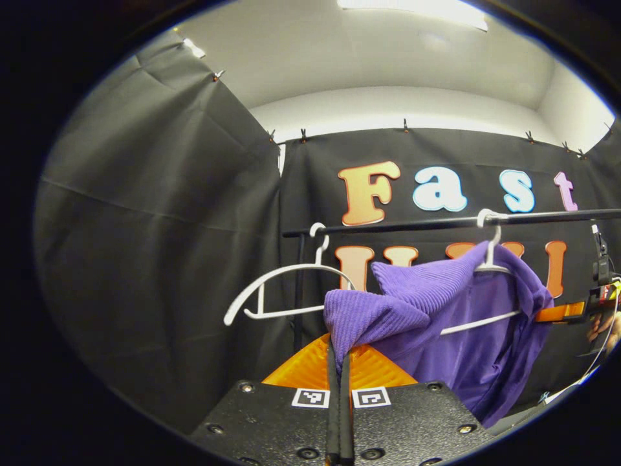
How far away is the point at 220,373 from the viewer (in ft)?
1.442

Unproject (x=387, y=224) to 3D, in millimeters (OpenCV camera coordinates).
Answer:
(122, -15, 313)

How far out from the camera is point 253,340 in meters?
0.616

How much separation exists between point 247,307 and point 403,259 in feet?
1.882

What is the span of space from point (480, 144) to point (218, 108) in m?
1.171

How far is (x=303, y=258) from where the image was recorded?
1.344ft

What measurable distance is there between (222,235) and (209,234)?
5.2 centimetres

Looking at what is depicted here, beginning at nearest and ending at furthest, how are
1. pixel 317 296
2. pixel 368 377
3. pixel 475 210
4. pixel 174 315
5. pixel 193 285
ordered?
pixel 368 377
pixel 174 315
pixel 193 285
pixel 475 210
pixel 317 296

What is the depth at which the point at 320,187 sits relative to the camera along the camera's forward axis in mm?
917

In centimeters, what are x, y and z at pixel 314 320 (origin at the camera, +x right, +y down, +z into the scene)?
(0.7, 42.2, 81.0)

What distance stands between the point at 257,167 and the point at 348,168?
0.407 m

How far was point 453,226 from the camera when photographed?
0.251 meters

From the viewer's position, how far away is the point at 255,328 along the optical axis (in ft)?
2.116

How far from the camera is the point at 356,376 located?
75mm

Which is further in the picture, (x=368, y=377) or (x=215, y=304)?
(x=215, y=304)

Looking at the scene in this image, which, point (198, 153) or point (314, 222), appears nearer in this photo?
point (198, 153)

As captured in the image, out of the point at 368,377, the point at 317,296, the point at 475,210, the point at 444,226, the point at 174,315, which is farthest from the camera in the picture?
the point at 317,296

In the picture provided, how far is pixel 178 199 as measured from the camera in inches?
17.71

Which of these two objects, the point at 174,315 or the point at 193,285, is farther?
the point at 193,285

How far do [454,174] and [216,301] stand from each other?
1.018 m

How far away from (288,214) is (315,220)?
0.131 meters

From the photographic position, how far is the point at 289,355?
73.9 cm

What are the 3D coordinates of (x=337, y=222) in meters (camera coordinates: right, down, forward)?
(0.111, -0.050, 0.834)
